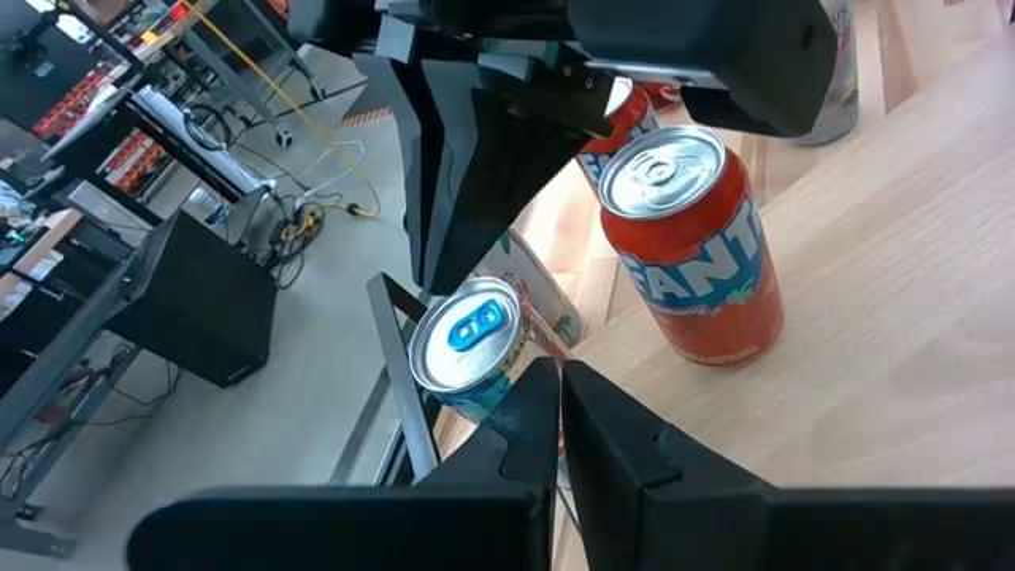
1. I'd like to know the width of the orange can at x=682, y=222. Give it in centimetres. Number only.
5.9
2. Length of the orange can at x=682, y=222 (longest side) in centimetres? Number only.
12.3
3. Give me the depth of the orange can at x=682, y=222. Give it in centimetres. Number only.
20.2
